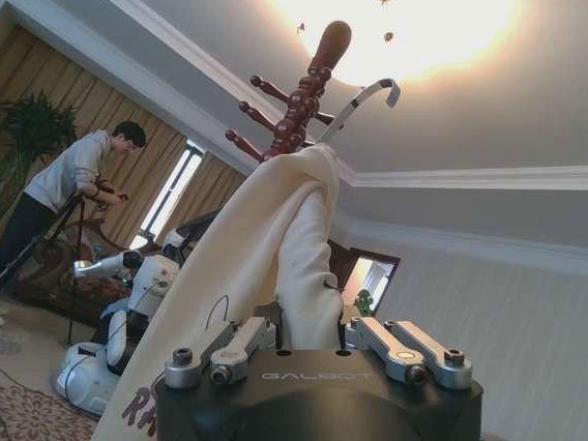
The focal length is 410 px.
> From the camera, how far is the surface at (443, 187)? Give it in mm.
3524
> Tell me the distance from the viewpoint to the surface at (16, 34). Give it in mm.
4219
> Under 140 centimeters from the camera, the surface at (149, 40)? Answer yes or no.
No
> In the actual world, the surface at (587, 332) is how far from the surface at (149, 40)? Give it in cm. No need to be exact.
427
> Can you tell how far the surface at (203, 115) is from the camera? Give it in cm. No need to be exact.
453
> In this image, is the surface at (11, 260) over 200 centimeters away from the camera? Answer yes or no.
Yes
